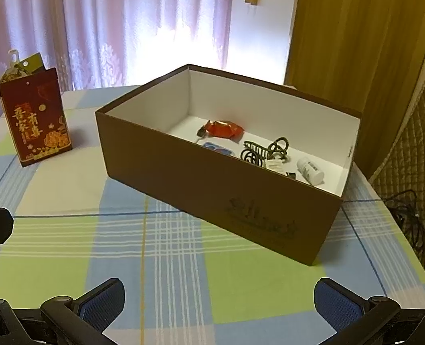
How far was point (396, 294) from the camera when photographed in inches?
12.32

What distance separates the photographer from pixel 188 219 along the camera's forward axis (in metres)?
0.41

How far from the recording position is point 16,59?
1.293 ft

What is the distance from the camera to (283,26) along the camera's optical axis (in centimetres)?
77.1

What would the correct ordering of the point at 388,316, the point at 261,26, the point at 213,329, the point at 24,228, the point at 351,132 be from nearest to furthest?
the point at 388,316 → the point at 213,329 → the point at 24,228 → the point at 351,132 → the point at 261,26

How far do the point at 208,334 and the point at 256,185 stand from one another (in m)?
0.17

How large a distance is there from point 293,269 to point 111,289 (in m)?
0.29

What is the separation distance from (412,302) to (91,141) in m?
0.60

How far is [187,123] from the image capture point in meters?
0.61

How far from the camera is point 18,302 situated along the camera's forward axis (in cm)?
28.2

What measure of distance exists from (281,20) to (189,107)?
43.0cm

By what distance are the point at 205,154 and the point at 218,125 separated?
0.759 ft

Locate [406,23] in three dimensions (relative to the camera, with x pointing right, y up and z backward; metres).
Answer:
(0.585, 0.484, -0.703)

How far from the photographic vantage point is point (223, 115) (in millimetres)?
593

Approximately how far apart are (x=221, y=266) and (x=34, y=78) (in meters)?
0.40

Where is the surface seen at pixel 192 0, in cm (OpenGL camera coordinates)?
(-10.5, 88.2, -134.7)

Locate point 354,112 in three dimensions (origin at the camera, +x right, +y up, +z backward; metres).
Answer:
(0.233, 0.104, -0.452)

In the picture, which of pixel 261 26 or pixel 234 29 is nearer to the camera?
pixel 261 26

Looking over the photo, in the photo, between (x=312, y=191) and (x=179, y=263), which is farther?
(x=179, y=263)

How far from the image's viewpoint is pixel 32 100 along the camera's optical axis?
42.2 centimetres

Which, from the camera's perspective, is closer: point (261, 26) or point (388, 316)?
point (388, 316)

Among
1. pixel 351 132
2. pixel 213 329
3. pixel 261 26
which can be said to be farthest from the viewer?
pixel 261 26

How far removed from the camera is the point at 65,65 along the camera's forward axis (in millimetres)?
1397
